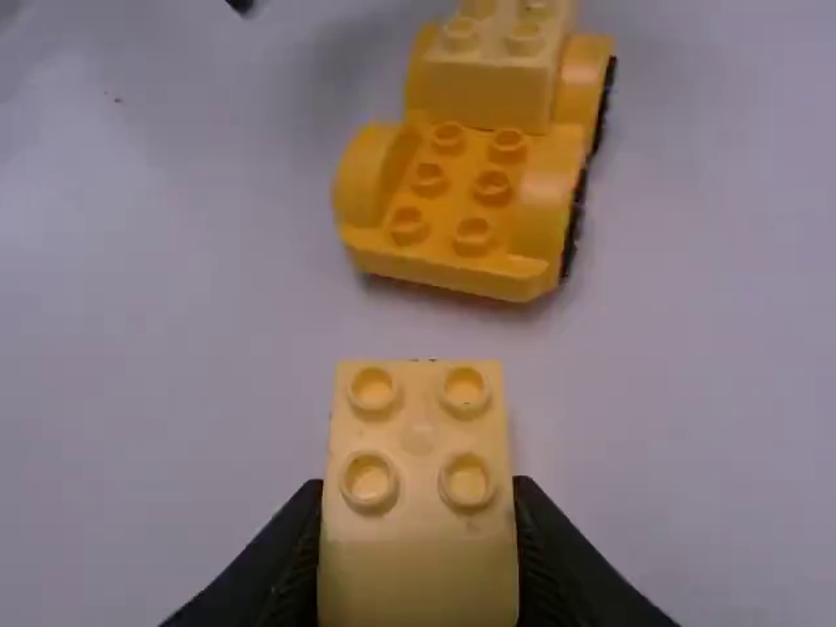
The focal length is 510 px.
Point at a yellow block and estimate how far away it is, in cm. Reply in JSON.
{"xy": [419, 528], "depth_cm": 8.1}
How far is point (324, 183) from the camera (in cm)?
16.6
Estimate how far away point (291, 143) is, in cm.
18.0
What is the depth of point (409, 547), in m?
0.080
